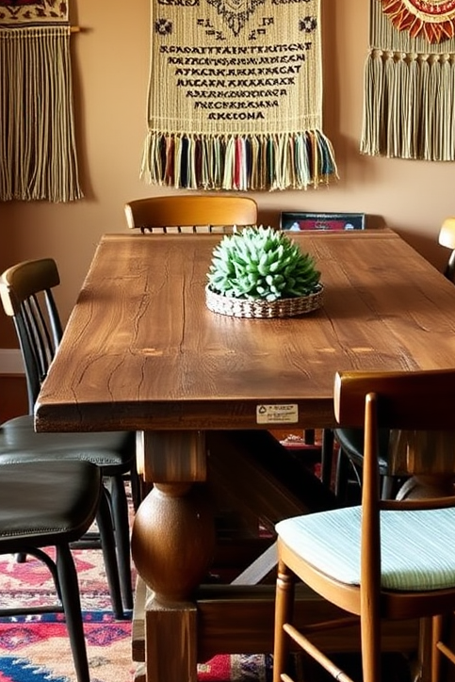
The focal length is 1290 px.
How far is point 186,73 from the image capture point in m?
5.40

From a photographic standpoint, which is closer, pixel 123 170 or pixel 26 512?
pixel 26 512

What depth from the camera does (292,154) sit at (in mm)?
5424

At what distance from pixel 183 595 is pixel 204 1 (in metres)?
3.28

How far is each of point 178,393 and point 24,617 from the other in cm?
110

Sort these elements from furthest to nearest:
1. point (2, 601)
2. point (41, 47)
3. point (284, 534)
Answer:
point (41, 47) > point (2, 601) > point (284, 534)

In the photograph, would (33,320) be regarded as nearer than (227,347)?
No

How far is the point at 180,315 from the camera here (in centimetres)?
308

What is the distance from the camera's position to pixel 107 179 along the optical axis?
5525 mm

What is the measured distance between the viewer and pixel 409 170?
18.0ft

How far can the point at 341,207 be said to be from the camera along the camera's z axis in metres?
5.52

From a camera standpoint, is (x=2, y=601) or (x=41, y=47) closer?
(x=2, y=601)

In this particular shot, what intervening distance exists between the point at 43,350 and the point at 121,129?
205 cm

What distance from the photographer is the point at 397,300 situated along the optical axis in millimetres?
3211

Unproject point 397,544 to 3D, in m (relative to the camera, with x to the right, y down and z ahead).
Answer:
(0.31, 0.38, 2.38)

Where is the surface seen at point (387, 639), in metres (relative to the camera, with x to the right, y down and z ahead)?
(0.34, 0.64, 2.75)

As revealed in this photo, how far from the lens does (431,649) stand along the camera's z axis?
2681 mm

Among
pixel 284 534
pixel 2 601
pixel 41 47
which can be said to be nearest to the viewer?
pixel 284 534

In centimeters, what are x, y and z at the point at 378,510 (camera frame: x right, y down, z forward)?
(26, 29, 219)

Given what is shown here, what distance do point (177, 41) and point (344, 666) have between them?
3232 millimetres

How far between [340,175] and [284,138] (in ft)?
0.95

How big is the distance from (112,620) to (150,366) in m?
0.88

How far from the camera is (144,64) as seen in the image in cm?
543
